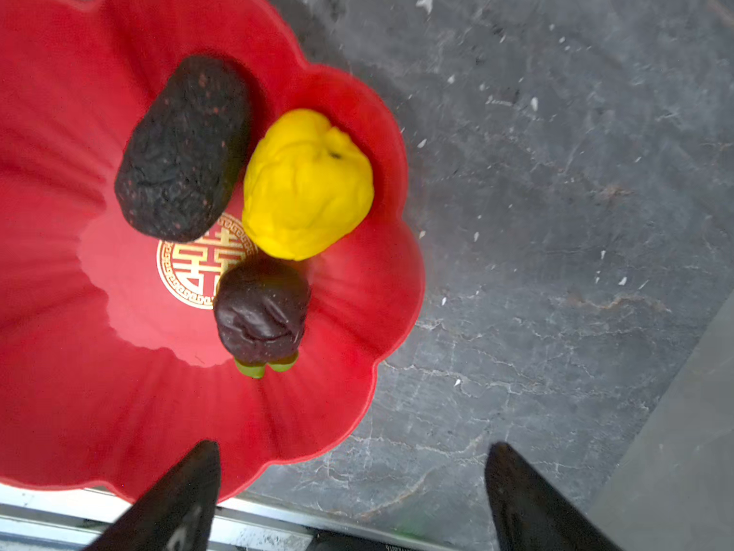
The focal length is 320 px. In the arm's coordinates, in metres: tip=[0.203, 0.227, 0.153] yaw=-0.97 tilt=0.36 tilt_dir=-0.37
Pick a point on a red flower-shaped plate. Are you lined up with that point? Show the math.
Red flower-shaped plate: at (72, 358)
Where the gripper would land: (301, 318)
Gap right in the picture ≈ -0.128 m
Gap up in the picture ≈ -0.022 m
Picture right, in the arm's axes = (cos(yaw), sin(yaw)) = (cos(-0.97), sin(-0.97)) = (0.565, -0.825)
Picture up, in the arm's axes = (-sin(yaw), cos(yaw)) = (0.825, 0.565)
Move = gap right · picture right + gap up · picture up = -0.128 · (0.565, -0.825) + (-0.022) · (0.825, 0.565) = (-0.090, 0.093) m
Goal = tip + move = (0.203, 0.227) + (-0.090, 0.093) = (0.113, 0.320) m
Length of the move = √((-0.090)² + 0.093²) = 0.129 m
Lined up (within 0.02 m)? 0.129 ≥ 0.02, so no
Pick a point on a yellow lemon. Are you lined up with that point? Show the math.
Yellow lemon: at (309, 171)
Where the gripper would land: (301, 318)
Gap right in the picture ≈ 0.003 m
Gap up in the picture ≈ 0.075 m
Picture right, in the arm's axes = (cos(yaw), sin(yaw)) = (cos(-0.97), sin(-0.97)) = (0.565, -0.825)
Picture up, in the arm's axes = (-sin(yaw), cos(yaw)) = (0.825, 0.565)
Move = gap right · picture right + gap up · picture up = 0.003 · (0.565, -0.825) + 0.075 · (0.825, 0.565) = (0.064, 0.040) m
Goal = tip + move = (0.203, 0.227) + (0.064, 0.040) = (0.267, 0.267) m
Length of the move = √(0.064² + 0.040²) = 0.075 m
Lined up (within 0.02 m)? 0.075 ≥ 0.02, so no
